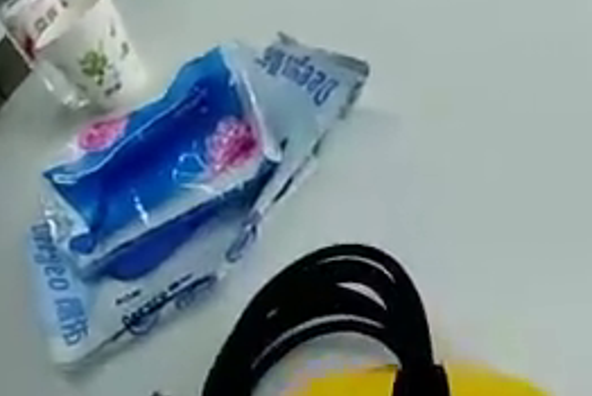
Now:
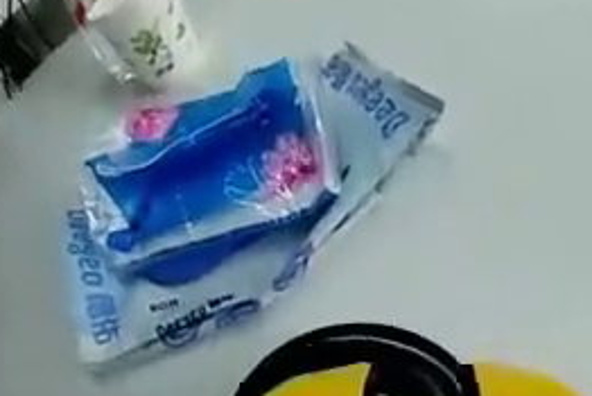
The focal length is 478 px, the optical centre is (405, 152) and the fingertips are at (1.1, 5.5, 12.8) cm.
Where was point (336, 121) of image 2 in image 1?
[273, 101]
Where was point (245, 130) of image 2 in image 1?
[187, 118]
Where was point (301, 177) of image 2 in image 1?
[243, 154]
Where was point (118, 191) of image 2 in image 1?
[76, 197]
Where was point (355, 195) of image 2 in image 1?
[295, 162]
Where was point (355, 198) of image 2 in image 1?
[295, 164]
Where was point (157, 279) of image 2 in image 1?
[119, 275]
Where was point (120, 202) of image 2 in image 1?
[79, 208]
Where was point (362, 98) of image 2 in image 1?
[295, 75]
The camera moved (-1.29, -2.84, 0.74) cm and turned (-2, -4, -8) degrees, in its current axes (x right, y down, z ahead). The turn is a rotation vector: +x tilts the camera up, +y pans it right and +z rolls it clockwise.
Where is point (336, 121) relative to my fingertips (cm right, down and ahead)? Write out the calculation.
Match in image 1: (273, 101)
Lens distortion: small
With the camera's turn undone = (273, 101) rotated by (2, 4, 8) degrees = (317, 70)
Shift in y = 70 − 121 = -51 px
Pixels from centre = 70 − 152 = -82 px
Depth = (focal length × move down − pixels from centre × move ahead) ÷ shift = (478 × (-2.84) − (-82) × 0.74) ÷ (-51) = (-1357.52 − (-60.68)) ÷ (-51) = -1296.84 ÷ (-51) = 25.4 cm
Right of the camera = (x − centre x) × depth ÷ focal length = (336 − 405) × 25.4 ÷ 478 = -3.7 cm
Down from the camera = (y − centre y) × depth ÷ focal length = (121 − 152) × 25.4 ÷ 478 = -1.6 cm
From the fingertips = (right, down, depth) − fingertips = (-3.7, -1.6, 25.4) − (1.1, 5.5, 12.8) = (-4.8, -7.1, 12.6) cm
Would closing now pinch that exact spot? no
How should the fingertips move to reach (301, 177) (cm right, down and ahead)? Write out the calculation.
Match in image 1: (243, 154)
Lens distortion: small
With the camera's turn undone = (243, 154) rotated by (2, 4, 8) degrees = (282, 118)
Shift in y = 118 − 177 = -59 px
Pixels from centre = 118 − 152 = -34 px
Depth = (focal length × move down − pixels from centre × move ahead) ÷ shift = (478 × (-2.84) − (-34) × 0.74) ÷ (-59) = (-1357.52 − (-25.16)) ÷ (-59) = -1332.36 ÷ (-59) = 22.6 cm
Right of the camera = (x − centre x) × depth ÷ focal length = (301 − 405) × 22.6 ÷ 478 = -4.9 cm
Down from the camera = (y − centre y) × depth ÷ focal length = (177 − 152) × 22.6 ÷ 478 = 1.2 cm
From the fingertips = (right, down, depth) − fingertips = (-4.9, 1.2, 22.6) − (1.1, 5.5, 12.8) = (-6.0, -4.3, 9.8) cm
Would closing now pinch that exact spot? no
